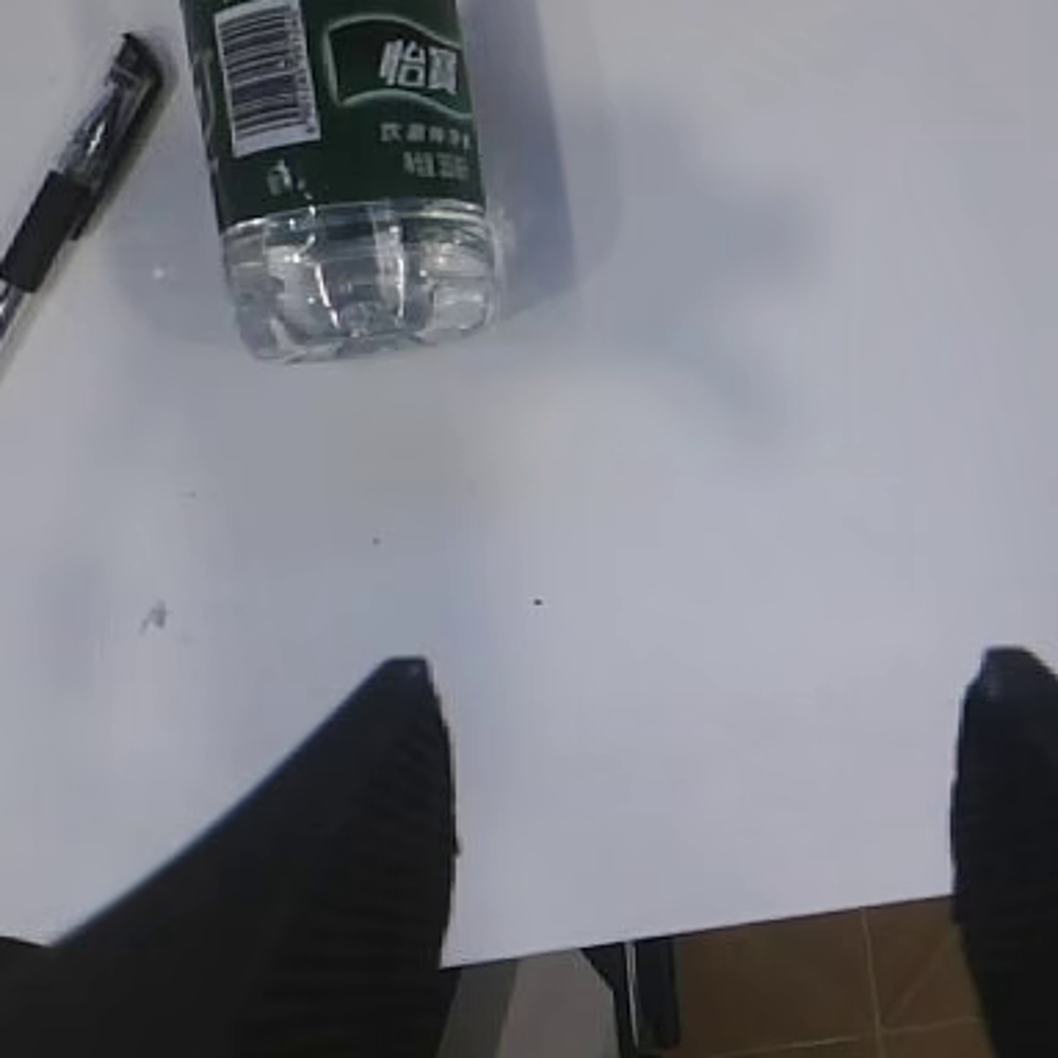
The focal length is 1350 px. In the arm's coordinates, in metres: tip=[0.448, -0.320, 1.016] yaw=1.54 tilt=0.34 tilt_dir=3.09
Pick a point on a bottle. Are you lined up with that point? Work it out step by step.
Bottle: at (338, 75)
Spot straight below the gripper: (671, 434)
Error right in the image ≈ -0.072 m
Error up in the image ≈ 0.082 m
Image right, in the arm's axes = (cos(yaw), sin(yaw)) = (cos(1.54), sin(1.54)) = (0.031, 1.000)
Image up, in the arm's axes = (-sin(yaw), cos(yaw)) = (-1.000, 0.031)
Move = error right × image right + error up × image up = -0.072 × (0.031, 1.000) + 0.082 × (-1.000, 0.031) = (-0.084, -0.069) m
Target = tip + move = (0.448, -0.320) + (-0.084, -0.069) = (0.364, -0.389) m
Distance to move = √((-0.084)² + (-0.069)²) = 0.109 m
Lined up (within 0.02 m)? 0.109 ≥ 0.02, so no
